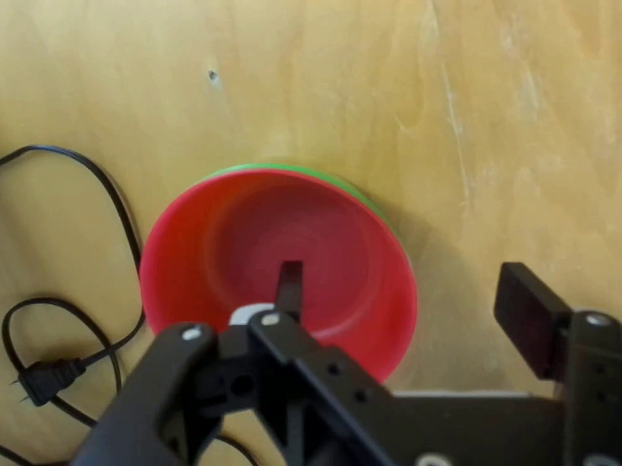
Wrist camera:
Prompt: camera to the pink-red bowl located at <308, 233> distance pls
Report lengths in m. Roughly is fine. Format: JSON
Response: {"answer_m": 0.24}

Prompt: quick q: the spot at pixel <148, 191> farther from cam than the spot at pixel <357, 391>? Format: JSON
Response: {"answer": true}

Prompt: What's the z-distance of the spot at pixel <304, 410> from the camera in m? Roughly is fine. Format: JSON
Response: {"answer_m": 0.10}

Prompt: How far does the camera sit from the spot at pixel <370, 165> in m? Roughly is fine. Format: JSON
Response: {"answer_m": 0.23}

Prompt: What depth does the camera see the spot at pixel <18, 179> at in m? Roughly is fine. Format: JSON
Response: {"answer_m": 0.26}

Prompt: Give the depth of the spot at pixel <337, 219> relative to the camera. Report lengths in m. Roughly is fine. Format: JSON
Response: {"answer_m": 0.23}

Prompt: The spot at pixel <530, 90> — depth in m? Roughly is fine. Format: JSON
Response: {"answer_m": 0.21}

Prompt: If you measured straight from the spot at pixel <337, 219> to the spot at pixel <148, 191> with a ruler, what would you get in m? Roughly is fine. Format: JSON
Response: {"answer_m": 0.10}

